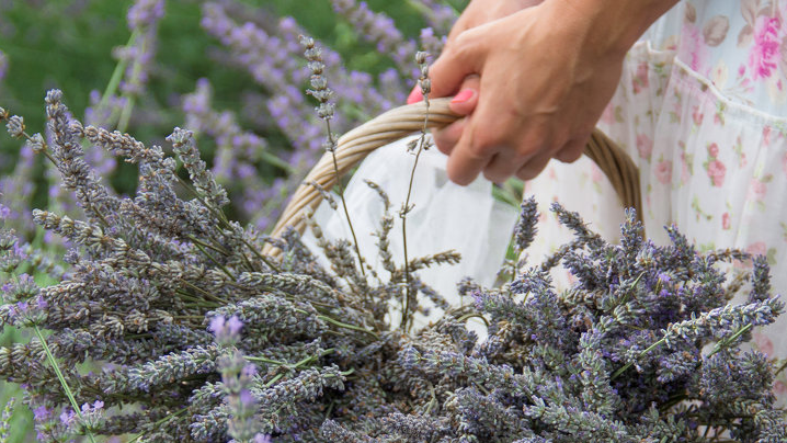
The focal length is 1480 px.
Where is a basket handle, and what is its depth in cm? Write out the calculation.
Location: (417, 125)
Endpoints: (315, 165), (627, 155)
Size in pixels = sqrt((627 - 315)^2 + (165 - 155)^2) = 312 px
True size: about 20.6 cm
Distance = focal length * true size / size in pixels = 1480 * 20.6 / 312 = 97.7 cm
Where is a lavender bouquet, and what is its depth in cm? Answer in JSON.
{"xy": [376, 390], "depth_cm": 90.8}
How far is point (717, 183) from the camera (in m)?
0.997
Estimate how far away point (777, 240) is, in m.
0.959
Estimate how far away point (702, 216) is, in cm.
101.8
